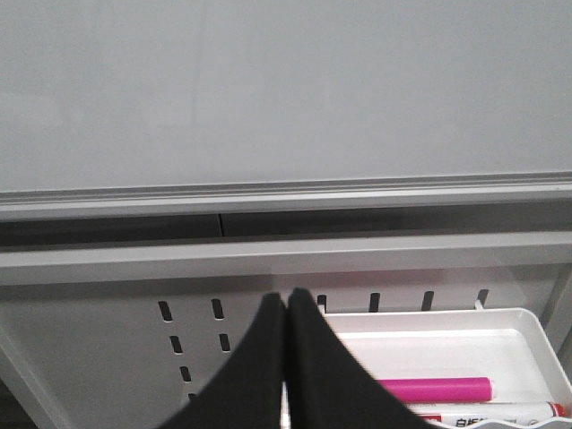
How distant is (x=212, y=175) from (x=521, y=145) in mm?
193

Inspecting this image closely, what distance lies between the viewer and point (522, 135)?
26.9cm

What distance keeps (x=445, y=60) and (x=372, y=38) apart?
1.70 inches

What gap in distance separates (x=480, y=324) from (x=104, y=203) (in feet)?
0.93

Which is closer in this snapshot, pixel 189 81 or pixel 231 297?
pixel 189 81

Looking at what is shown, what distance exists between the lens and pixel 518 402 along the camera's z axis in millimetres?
303

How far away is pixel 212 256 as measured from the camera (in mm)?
303

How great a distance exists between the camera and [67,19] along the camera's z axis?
0.22 meters

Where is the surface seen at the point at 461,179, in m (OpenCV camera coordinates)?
(0.110, -0.022, 0.276)

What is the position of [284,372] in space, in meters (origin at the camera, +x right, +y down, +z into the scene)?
(0.000, 0.031, 0.089)

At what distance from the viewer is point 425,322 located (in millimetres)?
338

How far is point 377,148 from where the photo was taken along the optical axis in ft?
0.88

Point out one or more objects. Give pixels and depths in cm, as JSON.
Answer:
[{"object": "white tray", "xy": [528, 335], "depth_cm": 33.2}, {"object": "pink marker", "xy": [434, 390], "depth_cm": 30.2}]

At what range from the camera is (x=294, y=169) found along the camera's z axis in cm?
27.5

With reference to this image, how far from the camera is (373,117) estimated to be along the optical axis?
0.838ft

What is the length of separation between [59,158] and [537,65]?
0.28m

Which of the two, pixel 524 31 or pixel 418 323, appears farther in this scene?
pixel 418 323
